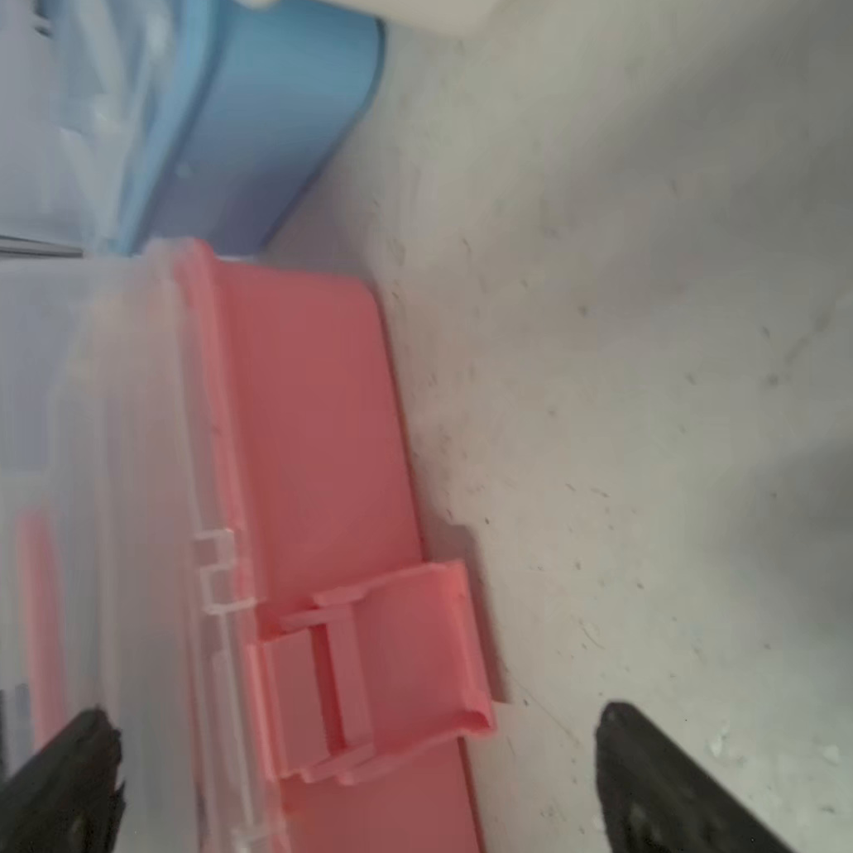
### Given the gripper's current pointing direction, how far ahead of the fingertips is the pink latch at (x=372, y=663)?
Approx. 5.1 cm.

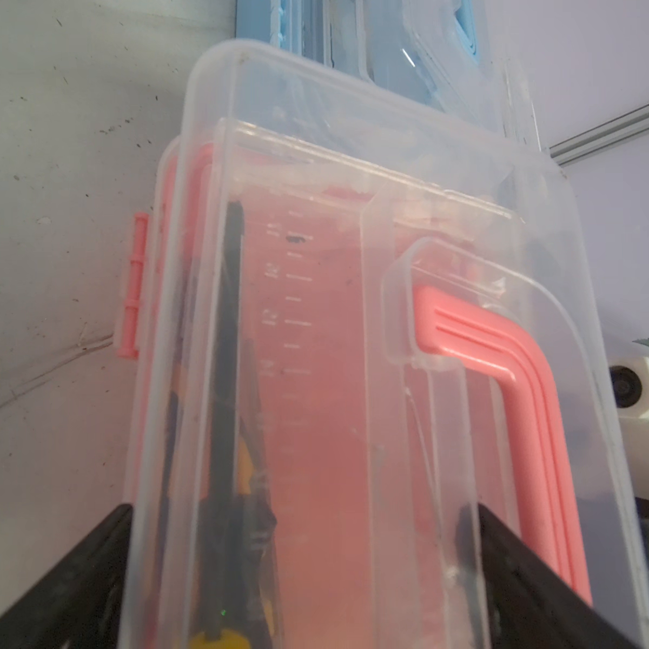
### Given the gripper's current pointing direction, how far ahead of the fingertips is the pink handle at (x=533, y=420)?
Approx. 1.8 cm.

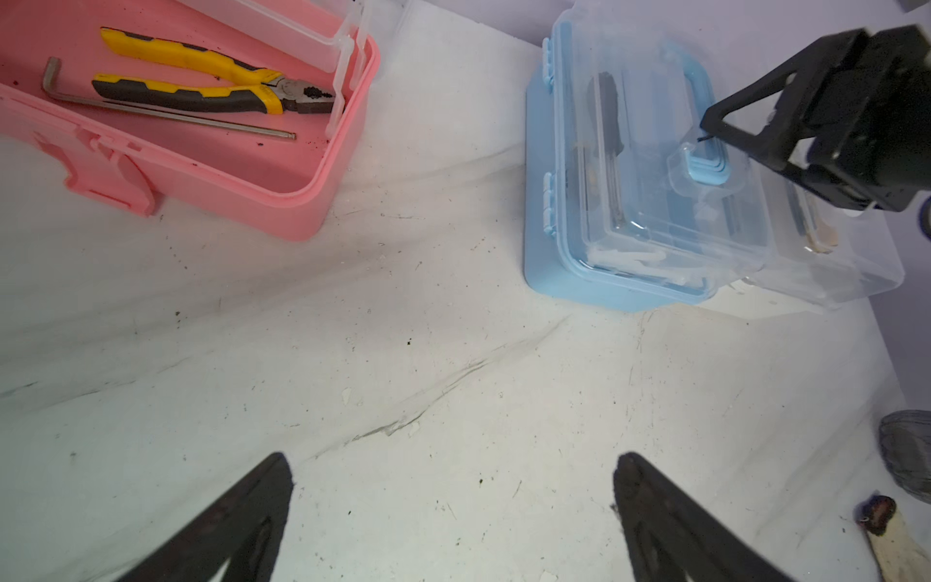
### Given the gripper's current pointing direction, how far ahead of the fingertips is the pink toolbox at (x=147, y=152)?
Approx. 13.3 cm.

